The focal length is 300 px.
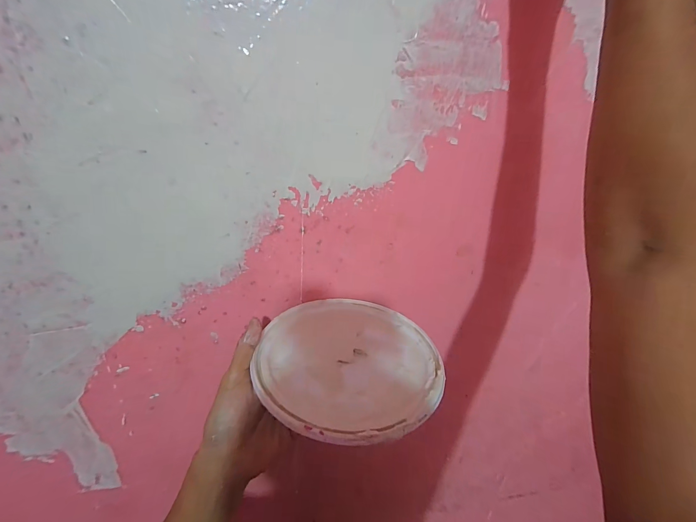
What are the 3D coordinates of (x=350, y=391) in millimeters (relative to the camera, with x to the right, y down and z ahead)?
(2, 113, 260)

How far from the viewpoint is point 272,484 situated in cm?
42.5

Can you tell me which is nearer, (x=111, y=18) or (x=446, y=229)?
(x=111, y=18)

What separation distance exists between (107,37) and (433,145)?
30.4 cm

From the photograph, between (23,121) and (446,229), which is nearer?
(23,121)

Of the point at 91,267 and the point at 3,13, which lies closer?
the point at 3,13

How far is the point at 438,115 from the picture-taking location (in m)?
0.32

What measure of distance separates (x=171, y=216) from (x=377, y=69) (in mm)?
251

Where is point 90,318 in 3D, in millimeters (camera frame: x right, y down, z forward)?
(-281, 63, 328)

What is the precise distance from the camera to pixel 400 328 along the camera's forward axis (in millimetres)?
336

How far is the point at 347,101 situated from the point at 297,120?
51 mm

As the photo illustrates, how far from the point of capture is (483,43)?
0.30 metres

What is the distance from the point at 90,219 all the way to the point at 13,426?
0.956 ft

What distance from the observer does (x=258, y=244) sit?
0.33 m

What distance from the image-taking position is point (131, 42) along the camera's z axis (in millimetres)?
245

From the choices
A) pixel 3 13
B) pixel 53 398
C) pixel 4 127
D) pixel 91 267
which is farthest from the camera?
pixel 53 398

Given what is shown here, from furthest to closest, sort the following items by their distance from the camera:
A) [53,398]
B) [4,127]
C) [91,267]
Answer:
[53,398] → [91,267] → [4,127]

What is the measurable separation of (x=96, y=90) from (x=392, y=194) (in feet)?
0.93

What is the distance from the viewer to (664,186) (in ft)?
0.63

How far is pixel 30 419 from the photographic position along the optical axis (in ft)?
1.18

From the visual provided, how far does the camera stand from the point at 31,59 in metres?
0.24

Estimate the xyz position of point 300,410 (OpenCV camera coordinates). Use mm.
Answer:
(-37, 117, 234)

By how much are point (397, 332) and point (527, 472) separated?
1.821ft
